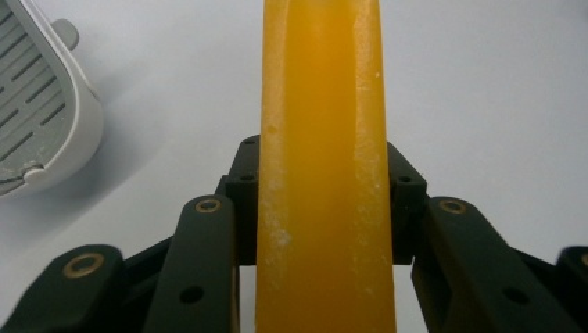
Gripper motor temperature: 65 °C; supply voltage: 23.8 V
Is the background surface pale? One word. Yes
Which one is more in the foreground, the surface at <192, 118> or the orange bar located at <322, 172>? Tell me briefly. The closer one is the orange bar located at <322, 172>.
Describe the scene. A yellow-orange bar stretches down the middle of the view, between the black linkages of a gripper. A pale grey and white slotted object is partly visible at the upper left. The surface behind them is plain and whitish.
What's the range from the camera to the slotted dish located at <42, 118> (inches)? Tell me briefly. 6.4 inches from the camera.
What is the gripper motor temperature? The gripper motor temperature is 65 °C.
